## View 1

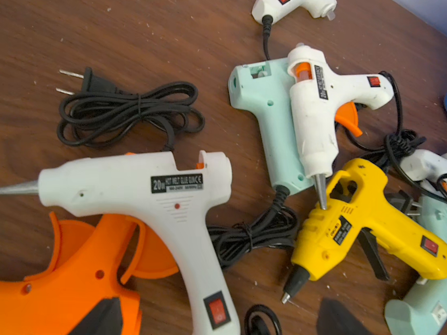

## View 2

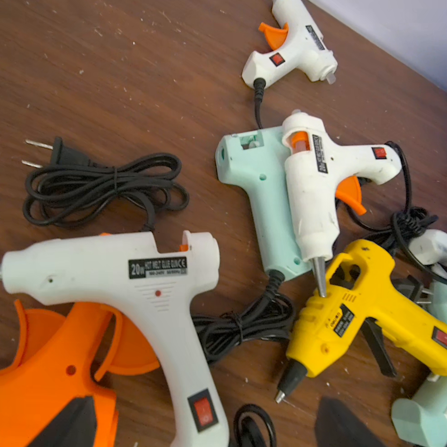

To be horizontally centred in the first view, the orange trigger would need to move left.
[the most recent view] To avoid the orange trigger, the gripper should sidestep left.
